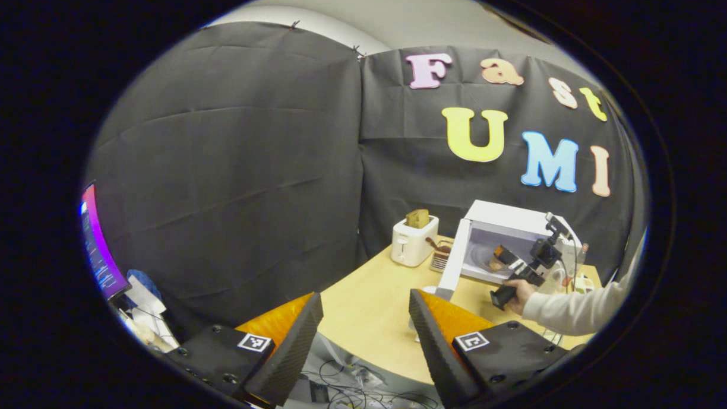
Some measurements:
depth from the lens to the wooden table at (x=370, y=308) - 49.9 cm.
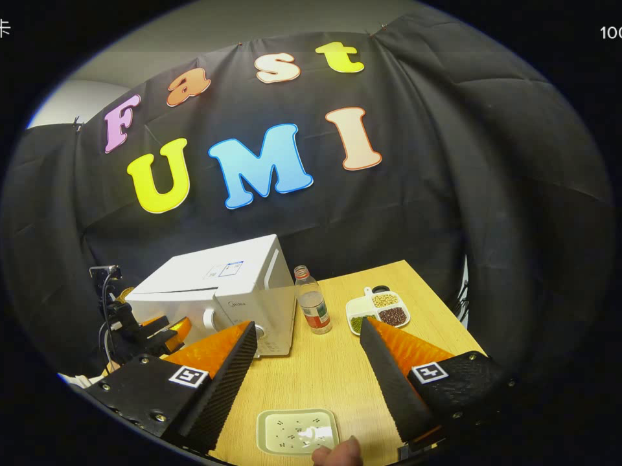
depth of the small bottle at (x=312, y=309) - 43.2 cm.
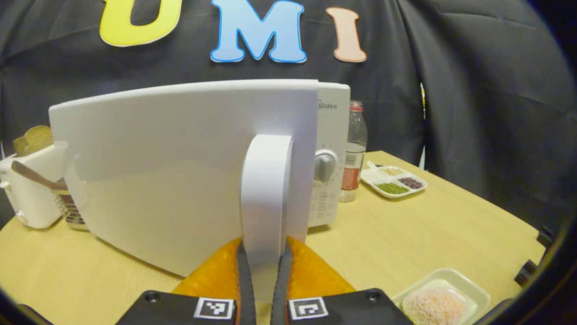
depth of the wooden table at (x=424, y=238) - 33.6 cm.
